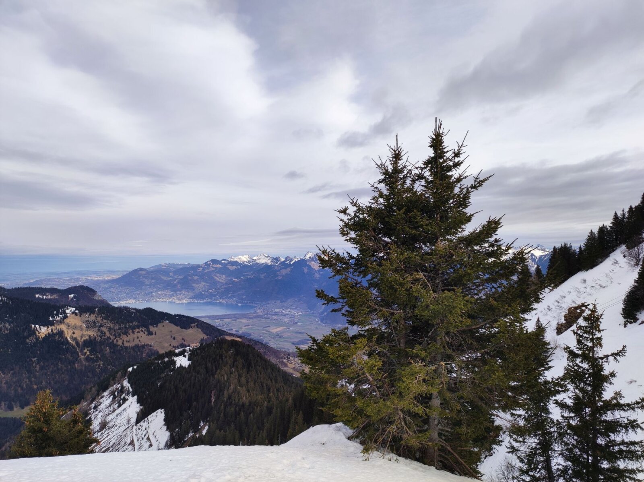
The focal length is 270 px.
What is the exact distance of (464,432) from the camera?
9.93 m

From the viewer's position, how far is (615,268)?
4969 centimetres

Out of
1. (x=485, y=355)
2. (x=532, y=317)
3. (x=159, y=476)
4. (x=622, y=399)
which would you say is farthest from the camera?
(x=532, y=317)

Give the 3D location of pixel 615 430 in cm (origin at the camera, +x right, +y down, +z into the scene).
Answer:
(1120, 723, 1023)

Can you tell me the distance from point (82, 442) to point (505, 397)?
117ft

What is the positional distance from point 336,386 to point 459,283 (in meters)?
6.59

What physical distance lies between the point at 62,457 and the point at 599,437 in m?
21.3

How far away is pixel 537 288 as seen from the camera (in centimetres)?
984

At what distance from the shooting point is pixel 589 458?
11.1 m

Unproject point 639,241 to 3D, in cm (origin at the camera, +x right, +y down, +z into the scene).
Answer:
(5748, 0, 4847)

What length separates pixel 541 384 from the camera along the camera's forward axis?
1173cm

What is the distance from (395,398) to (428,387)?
115cm

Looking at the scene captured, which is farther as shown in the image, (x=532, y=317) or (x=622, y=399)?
(x=532, y=317)

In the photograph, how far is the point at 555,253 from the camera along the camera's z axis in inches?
2867

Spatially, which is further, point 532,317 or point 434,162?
point 532,317

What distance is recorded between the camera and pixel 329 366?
10734mm

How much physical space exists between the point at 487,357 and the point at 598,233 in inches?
3210

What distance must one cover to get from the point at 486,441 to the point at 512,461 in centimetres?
1984

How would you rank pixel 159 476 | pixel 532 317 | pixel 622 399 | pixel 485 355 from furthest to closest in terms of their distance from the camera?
1. pixel 532 317
2. pixel 622 399
3. pixel 485 355
4. pixel 159 476

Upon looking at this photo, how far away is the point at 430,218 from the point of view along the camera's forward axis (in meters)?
11.3

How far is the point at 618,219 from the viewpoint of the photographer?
63.8 meters

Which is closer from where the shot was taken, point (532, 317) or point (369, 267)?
point (369, 267)

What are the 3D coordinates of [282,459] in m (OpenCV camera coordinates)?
(-1.40, 7.73, 9.48)
